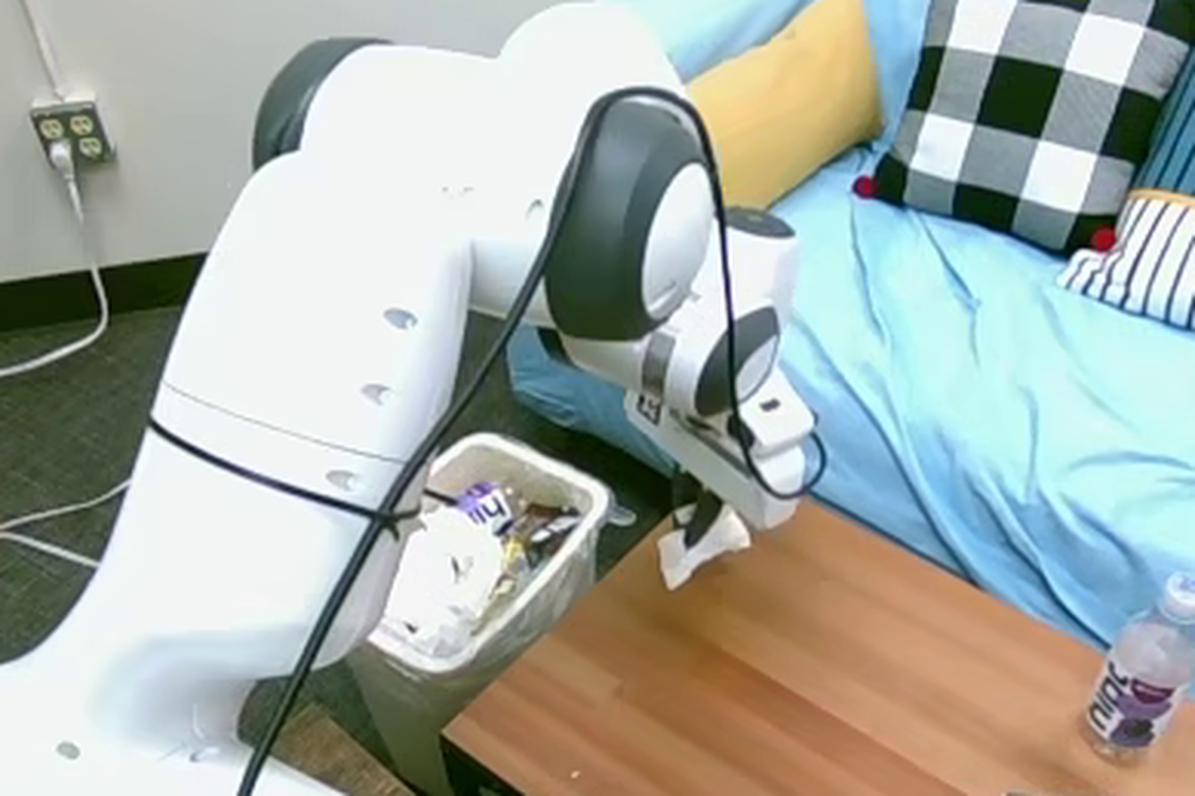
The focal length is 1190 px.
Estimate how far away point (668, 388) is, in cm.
90.2
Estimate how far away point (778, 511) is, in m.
1.032
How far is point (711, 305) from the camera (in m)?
0.885
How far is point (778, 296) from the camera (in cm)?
94.3
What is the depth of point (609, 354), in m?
0.909
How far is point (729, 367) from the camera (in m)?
0.881
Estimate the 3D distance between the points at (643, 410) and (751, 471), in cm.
14.2
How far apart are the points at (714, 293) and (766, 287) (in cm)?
5.2
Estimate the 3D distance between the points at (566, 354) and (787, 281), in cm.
18.6
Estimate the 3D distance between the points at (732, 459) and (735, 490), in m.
0.028
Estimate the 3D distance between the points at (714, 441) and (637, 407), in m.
0.104
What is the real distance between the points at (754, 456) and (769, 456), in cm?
1.3
